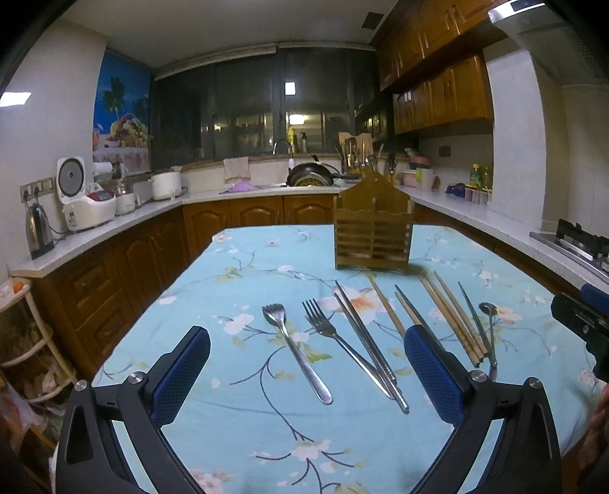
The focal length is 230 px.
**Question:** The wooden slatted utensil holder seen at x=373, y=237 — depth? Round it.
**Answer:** Roughly 41cm.

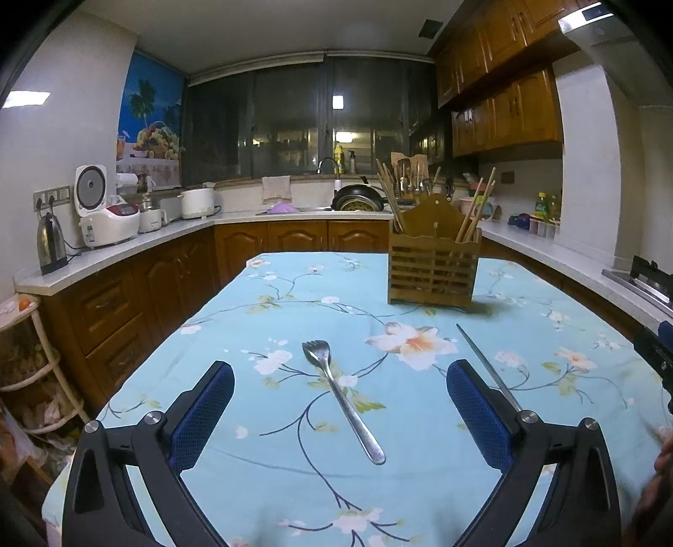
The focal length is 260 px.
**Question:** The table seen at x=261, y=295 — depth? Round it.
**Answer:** Roughly 46cm.

